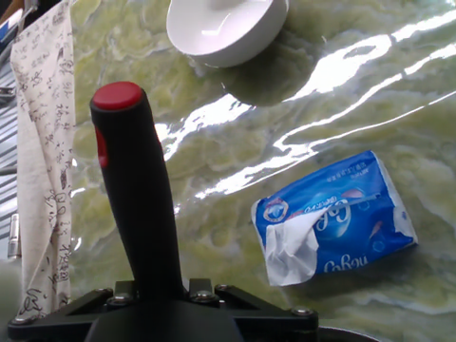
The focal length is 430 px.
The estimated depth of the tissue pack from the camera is 42.7 cm.
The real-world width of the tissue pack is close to 14.2 cm.
